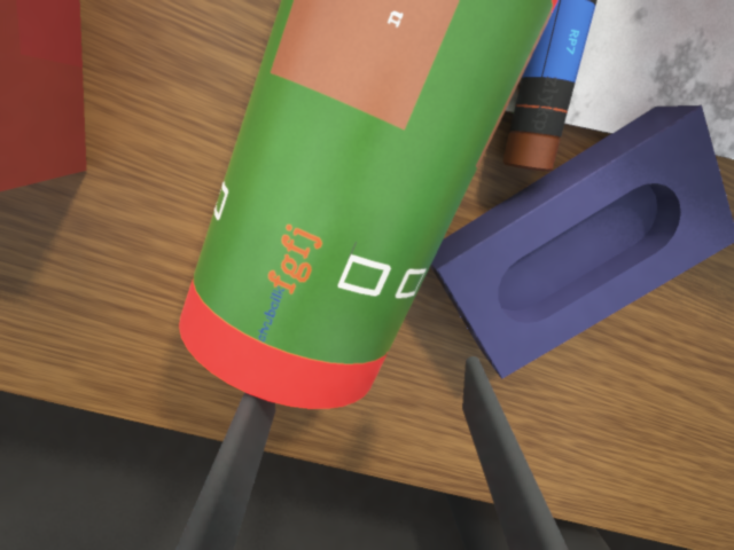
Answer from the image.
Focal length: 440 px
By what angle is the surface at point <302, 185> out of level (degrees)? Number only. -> 24
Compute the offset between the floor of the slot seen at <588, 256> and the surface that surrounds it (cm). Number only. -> 1.2
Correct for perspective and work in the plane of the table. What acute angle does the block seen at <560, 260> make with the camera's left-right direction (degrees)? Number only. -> 32
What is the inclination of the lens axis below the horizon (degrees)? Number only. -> 69
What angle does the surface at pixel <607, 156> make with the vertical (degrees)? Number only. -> 1
